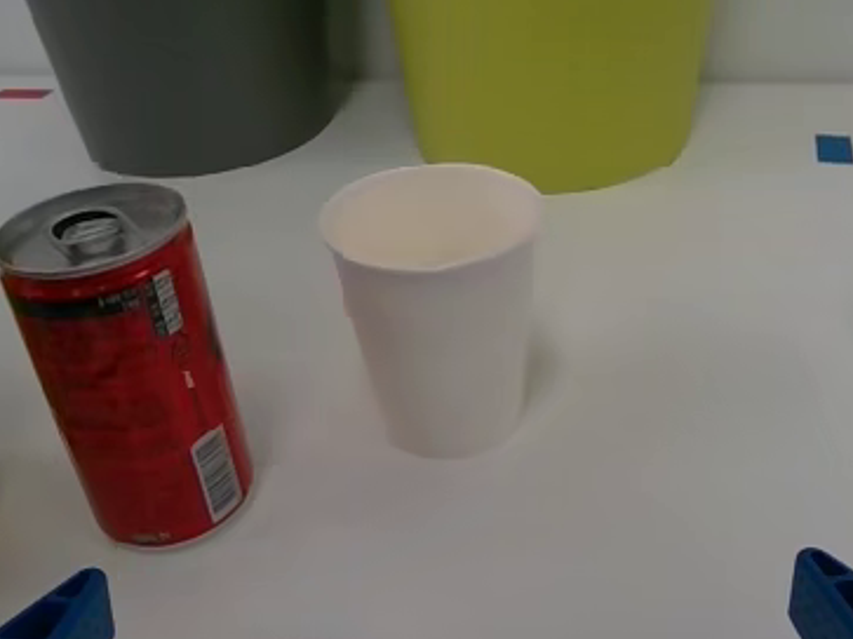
[INFO] the red can width estimate: 5.0 cm.
[INFO] true length of the red can: 11.1 cm.
[INFO] the red can at x=128, y=362 → the white paper cup at x=440, y=301 length: 8.9 cm.
